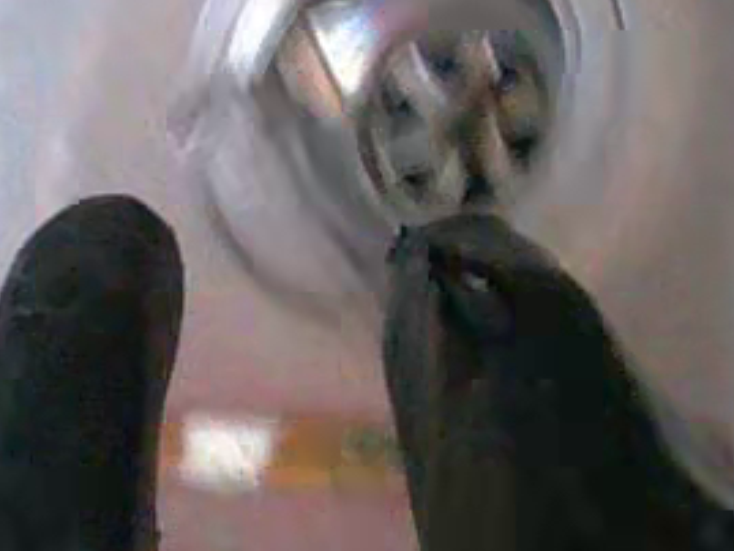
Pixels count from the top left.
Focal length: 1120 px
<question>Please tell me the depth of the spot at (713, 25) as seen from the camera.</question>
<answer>I'd say 23.1 cm.</answer>
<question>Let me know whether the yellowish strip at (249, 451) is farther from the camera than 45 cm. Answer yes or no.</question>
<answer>no</answer>
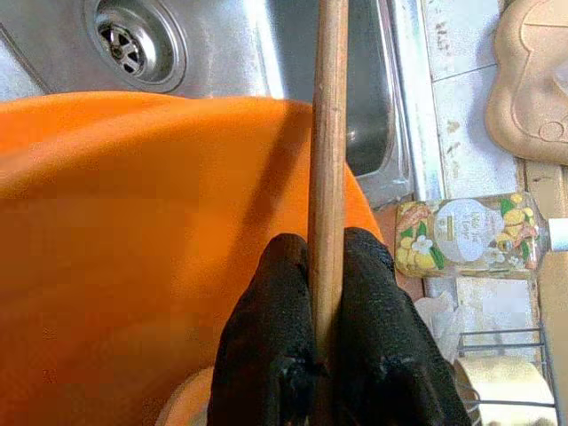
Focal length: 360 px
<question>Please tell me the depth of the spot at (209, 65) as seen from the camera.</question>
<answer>I'd say 39.3 cm.</answer>
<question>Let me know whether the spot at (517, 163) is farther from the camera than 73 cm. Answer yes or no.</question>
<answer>no</answer>
